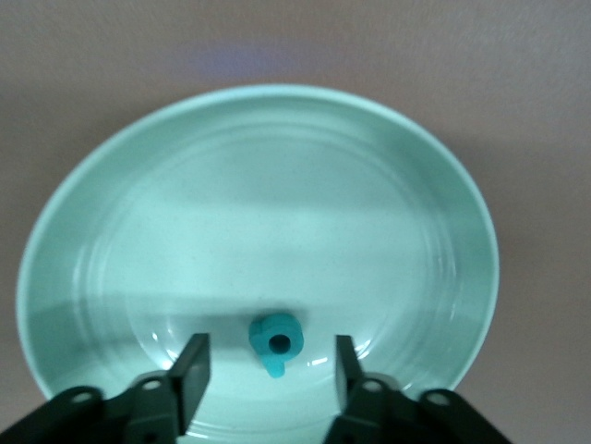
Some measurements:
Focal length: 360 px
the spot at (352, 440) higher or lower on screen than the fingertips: lower
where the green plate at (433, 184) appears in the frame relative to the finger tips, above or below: above
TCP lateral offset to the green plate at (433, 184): right by 7 centimetres
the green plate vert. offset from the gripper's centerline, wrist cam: up by 8 centimetres
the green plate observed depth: 15 centimetres
